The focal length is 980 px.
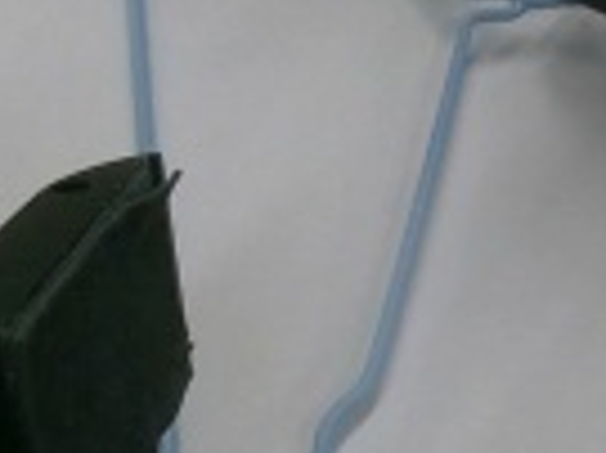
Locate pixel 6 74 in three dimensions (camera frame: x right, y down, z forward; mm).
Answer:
(-80, -41, 286)

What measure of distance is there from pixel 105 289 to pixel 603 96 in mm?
249

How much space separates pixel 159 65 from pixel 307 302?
0.088 m

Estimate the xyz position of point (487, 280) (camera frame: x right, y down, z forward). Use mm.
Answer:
(51, 15, 265)

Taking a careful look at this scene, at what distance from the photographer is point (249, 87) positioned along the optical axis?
0.964 feet

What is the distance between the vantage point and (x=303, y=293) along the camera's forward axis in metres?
0.257

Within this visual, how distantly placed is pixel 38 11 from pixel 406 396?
0.513 ft

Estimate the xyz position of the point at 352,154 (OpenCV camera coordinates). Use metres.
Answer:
(0.015, -0.020, 0.285)

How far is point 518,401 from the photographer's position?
0.245 metres

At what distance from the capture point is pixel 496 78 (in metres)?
0.309

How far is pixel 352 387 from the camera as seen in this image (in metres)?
0.242

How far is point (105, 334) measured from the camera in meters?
0.095

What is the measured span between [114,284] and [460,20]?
24.6 centimetres

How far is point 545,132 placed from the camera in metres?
0.299

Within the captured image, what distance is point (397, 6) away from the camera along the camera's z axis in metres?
0.321

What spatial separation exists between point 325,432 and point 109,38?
136 mm

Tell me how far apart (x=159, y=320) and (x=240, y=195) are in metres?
0.164

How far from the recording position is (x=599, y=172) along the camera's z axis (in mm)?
292
